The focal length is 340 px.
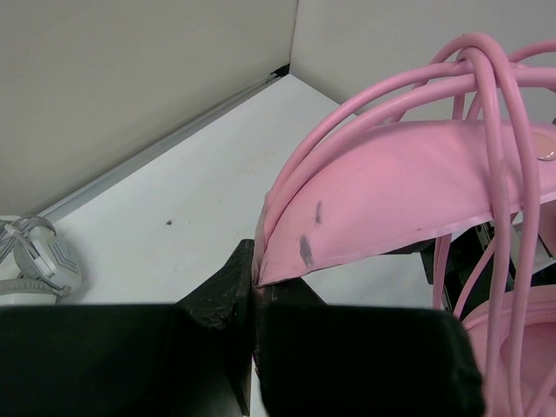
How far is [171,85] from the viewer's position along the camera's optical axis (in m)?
0.694

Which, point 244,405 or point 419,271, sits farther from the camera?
point 419,271

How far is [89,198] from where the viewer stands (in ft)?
2.160

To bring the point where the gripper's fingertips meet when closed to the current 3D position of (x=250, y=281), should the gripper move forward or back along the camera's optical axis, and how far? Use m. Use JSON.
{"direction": "back", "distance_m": 0.050}

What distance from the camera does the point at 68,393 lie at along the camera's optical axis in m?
0.029

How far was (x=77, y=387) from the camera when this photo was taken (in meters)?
0.029

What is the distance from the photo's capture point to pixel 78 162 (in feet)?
2.120

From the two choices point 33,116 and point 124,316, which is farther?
point 33,116

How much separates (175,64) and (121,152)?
21.2 cm

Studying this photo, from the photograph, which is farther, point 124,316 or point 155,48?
point 155,48

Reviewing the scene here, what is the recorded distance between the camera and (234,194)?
0.696 meters

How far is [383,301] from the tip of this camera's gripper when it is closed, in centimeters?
51.4

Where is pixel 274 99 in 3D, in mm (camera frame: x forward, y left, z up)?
(865, 10, 284)

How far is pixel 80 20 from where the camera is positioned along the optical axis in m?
0.486

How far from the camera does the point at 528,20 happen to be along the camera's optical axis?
0.531m

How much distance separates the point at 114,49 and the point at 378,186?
1.973 feet

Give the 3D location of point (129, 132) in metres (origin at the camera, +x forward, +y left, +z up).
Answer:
(0.691, 0.303, 0.161)

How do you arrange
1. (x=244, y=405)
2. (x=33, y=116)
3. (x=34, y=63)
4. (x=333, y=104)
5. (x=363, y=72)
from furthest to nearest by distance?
(x=333, y=104), (x=363, y=72), (x=33, y=116), (x=34, y=63), (x=244, y=405)

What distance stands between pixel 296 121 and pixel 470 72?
75.4cm

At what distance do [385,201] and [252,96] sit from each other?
32.62 inches

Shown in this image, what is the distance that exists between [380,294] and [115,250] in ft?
1.570

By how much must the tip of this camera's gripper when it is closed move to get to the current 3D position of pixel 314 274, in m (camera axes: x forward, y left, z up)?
(0.468, -0.073, -0.098)

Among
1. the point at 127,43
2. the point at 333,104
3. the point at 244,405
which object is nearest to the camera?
the point at 244,405

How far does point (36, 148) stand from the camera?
564mm

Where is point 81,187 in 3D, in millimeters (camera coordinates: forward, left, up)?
(685, 398, 49)

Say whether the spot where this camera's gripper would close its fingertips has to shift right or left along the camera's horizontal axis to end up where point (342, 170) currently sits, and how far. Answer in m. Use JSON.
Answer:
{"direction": "right", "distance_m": 0.026}

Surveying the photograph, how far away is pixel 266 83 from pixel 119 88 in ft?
1.363
